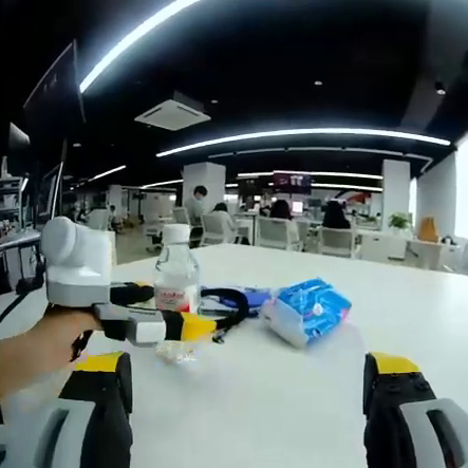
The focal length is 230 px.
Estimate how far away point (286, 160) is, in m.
5.513
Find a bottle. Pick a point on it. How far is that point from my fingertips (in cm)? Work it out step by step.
Where the fingertips would meet: pixel (262, 348), depth ~ 12.8 cm
Bottle: pixel (176, 268), depth ~ 24.0 cm
Ahead = object depth - fingertip depth = 24.0 - 12.8 = 11.2 cm
Right of the fingertips ~ -8.6 cm
Down from the fingertips ~ -4.2 cm
Straight-line distance = sqrt(ahead**2 + right**2 + down**2) = sqrt(11.2**2 + (-8.6)**2 + (-4.2)**2) = 14.7 cm
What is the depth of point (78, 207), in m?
4.662
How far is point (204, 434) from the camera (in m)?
0.166
